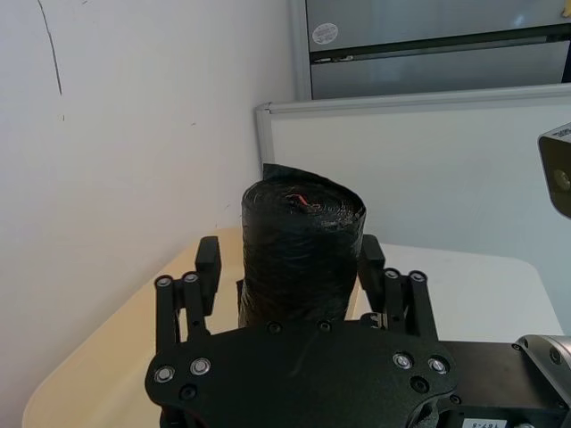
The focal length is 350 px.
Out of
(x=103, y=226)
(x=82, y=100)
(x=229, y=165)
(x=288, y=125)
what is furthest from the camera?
(x=288, y=125)

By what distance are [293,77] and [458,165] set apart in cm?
52.8

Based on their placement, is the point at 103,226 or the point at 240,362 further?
the point at 103,226

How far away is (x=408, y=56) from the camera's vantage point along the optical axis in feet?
3.056

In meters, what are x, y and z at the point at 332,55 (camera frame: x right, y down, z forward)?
(0.131, -0.460, 0.991)

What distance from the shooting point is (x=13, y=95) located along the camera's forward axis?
1.044 ft

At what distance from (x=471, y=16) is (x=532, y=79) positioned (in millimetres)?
219

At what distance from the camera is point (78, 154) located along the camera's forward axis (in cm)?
38.2

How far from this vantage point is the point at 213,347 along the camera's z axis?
10.7 centimetres

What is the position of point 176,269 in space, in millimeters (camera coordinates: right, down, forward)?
(-147, 69, 471)

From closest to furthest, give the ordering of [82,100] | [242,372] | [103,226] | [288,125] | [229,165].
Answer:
[242,372] → [82,100] → [103,226] → [229,165] → [288,125]

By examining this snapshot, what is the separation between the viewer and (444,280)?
51.0 centimetres

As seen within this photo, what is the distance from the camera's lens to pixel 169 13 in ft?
1.649

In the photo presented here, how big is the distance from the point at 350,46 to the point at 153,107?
2.224 ft

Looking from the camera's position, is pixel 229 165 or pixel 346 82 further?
pixel 346 82

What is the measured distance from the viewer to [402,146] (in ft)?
2.377

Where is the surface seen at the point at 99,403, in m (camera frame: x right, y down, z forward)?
(-0.183, 0.182, 0.341)

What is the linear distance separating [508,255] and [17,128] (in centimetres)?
85.7

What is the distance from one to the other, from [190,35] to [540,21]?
0.808 metres

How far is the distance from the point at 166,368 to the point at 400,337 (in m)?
0.071

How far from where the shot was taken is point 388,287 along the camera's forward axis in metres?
0.147

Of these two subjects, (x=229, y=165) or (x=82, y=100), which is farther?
(x=229, y=165)

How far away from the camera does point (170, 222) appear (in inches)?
21.29
